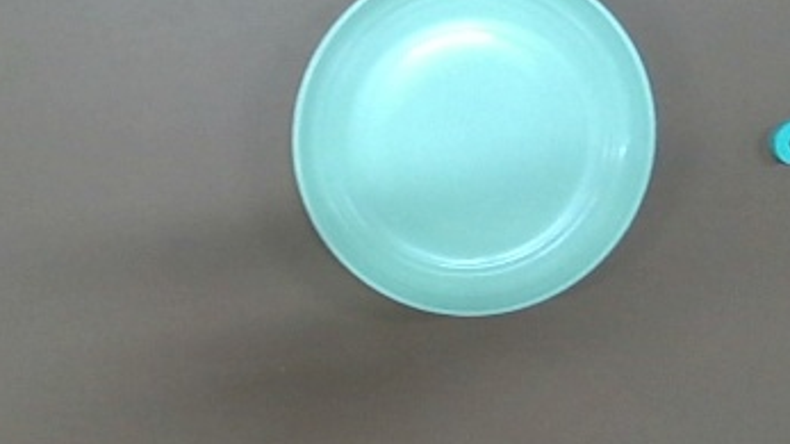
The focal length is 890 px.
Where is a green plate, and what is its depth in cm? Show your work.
Position in the image: (472, 114)
Edge pixels: (294, 136), (654, 136)
Span in pixels = 654 − 294 = 360 px
Real span ≈ 19.5 cm
Depth = focal length × real span / span in pixels = 890 × 19.5 / 360 = 48.2 cm
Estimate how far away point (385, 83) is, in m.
0.49
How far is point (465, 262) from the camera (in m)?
0.51
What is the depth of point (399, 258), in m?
0.51
